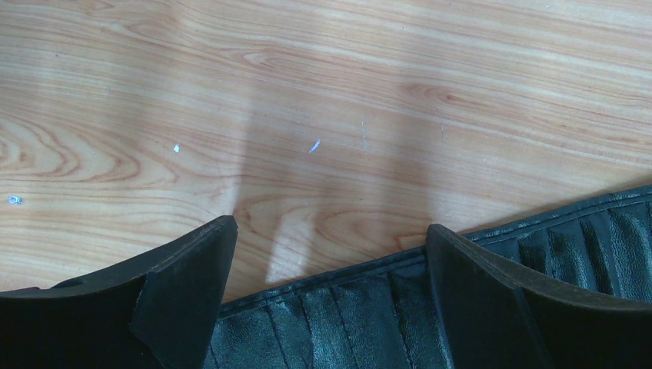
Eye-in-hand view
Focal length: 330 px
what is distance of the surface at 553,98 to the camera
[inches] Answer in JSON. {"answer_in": 5.8}
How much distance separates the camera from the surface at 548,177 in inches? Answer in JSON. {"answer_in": 5.9}
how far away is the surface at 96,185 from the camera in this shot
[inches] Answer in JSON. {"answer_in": 6.2}
